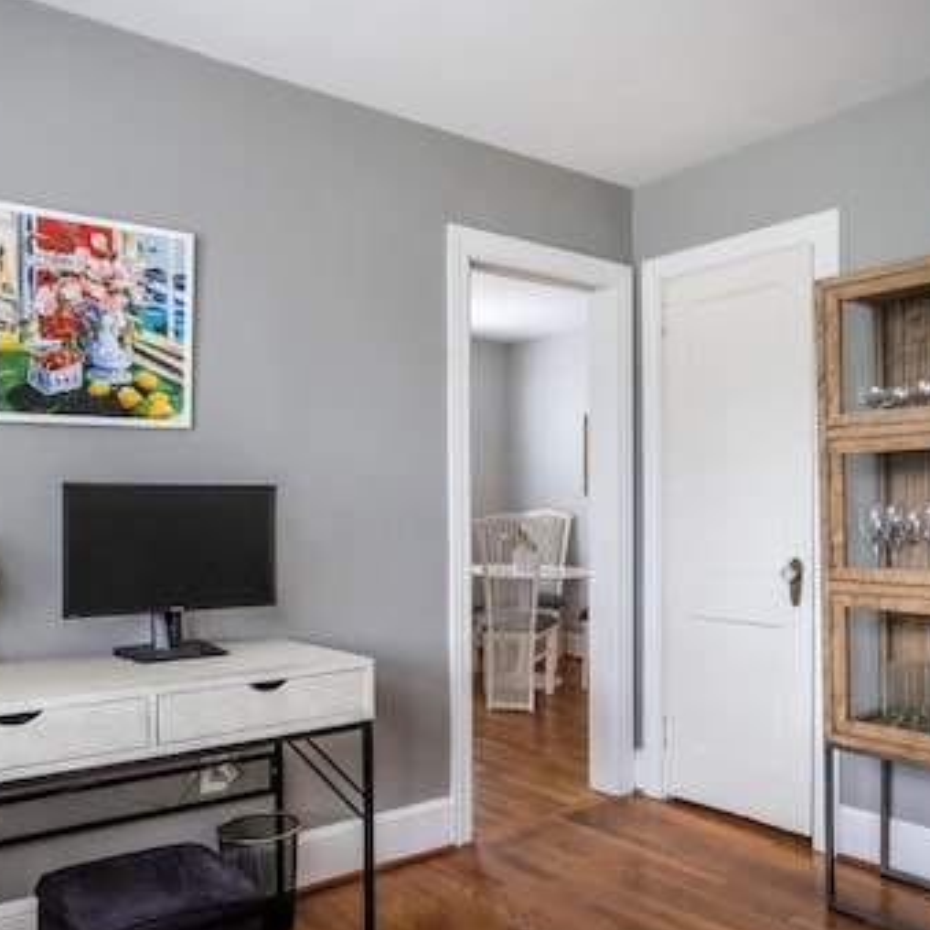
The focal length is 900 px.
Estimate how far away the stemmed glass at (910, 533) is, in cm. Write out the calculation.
Opposite edges: (915, 506), (909, 568)
Physical span ≈ 18.7 cm
Span in the image = √((915 - 909)² + (568 - 506)²) = 62 px
Depth = focal length · physical span / span in the image = 900 · 18.7 / 62 = 271.5 cm
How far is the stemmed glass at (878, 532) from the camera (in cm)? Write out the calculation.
Opposite edges: (873, 505), (883, 567)
Physical span ≈ 19.5 cm
Span in the image = √((883 - 873)² + (567 - 505)²) = 63 px
Depth = focal length · physical span / span in the image = 900 · 19.5 / 63 = 278.6 cm
